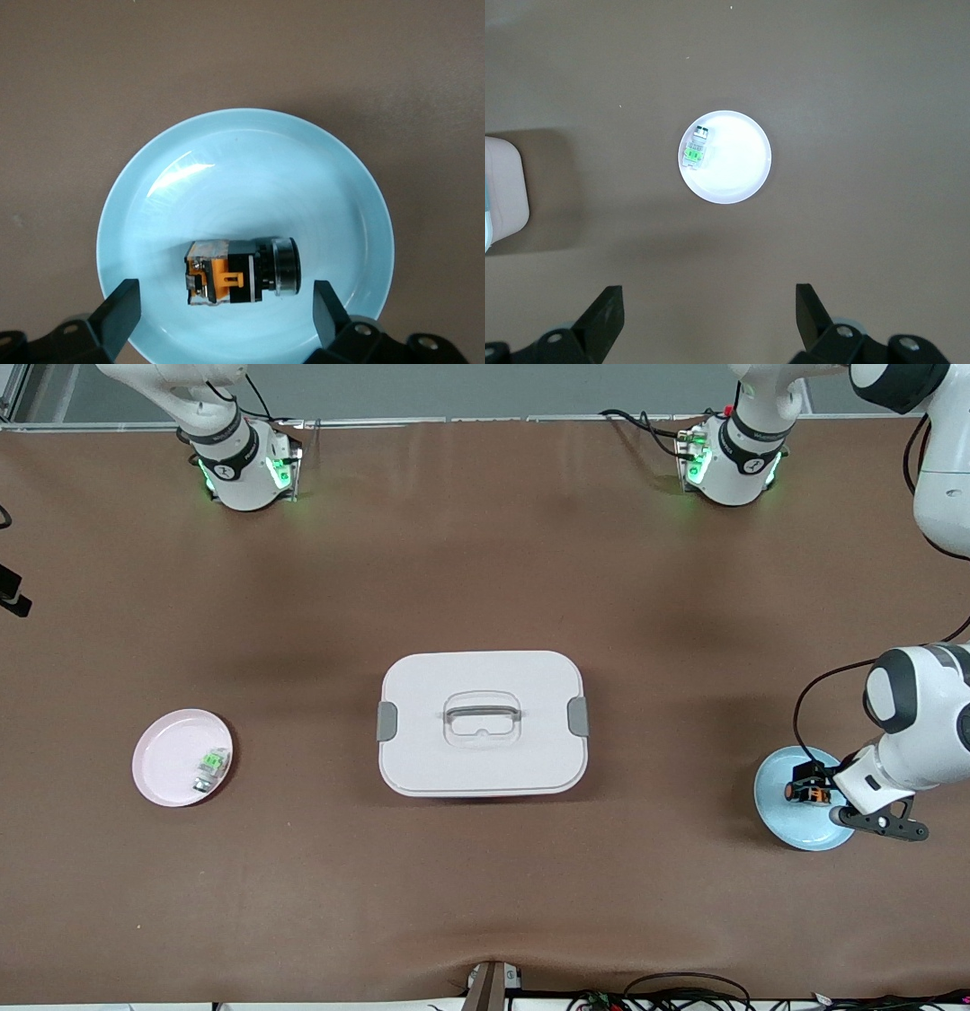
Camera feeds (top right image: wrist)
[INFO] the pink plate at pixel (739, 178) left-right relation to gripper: right
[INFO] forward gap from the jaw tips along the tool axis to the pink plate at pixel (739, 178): 17 in
